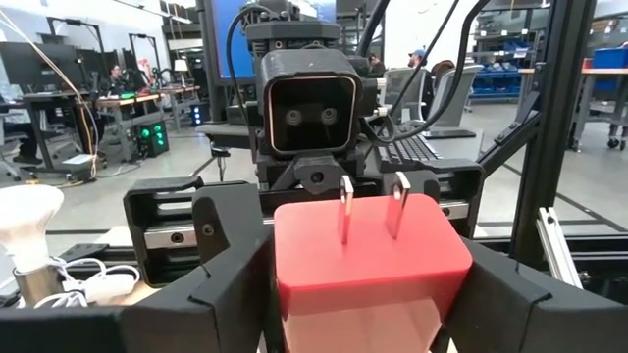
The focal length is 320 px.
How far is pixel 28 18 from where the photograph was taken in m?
3.716

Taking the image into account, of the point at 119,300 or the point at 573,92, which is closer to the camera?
the point at 573,92

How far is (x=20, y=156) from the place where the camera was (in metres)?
3.657

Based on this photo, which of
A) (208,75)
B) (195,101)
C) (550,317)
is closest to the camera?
(550,317)

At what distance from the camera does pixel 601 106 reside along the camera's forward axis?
4.001m

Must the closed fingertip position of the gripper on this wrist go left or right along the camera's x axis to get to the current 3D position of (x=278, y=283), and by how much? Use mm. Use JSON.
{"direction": "left", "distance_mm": 19}

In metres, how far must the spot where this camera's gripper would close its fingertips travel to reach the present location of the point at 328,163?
0.065

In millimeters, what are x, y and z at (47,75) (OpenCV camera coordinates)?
(-2952, -1141, 3454)

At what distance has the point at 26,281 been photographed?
1.273ft

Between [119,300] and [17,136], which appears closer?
[119,300]

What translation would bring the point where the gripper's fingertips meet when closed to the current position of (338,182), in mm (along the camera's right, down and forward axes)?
(1, -17, 61)

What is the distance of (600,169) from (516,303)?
4.210 meters

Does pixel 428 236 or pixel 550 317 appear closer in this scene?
pixel 550 317

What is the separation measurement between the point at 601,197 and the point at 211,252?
134.47 inches

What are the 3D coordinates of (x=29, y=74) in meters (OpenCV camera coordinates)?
(-3.044, -1.125, 3.345)

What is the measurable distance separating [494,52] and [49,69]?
5982 mm

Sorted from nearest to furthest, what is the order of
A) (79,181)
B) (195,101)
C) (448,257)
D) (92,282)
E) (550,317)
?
(550,317)
(448,257)
(92,282)
(79,181)
(195,101)

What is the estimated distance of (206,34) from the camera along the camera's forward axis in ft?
2.615

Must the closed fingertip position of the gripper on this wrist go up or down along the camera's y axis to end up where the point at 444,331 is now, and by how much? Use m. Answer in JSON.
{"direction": "down", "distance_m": 0.025}

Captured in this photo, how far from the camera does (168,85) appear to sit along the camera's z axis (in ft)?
16.264

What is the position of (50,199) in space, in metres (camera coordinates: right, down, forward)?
(-0.321, 0.024, 0.379)

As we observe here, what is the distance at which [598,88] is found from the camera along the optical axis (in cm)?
365.6

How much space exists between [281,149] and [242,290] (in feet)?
0.355

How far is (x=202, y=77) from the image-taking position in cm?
523.5

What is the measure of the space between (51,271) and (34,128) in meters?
4.176

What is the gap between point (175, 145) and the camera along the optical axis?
4848 mm

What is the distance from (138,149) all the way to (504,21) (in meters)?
5.770
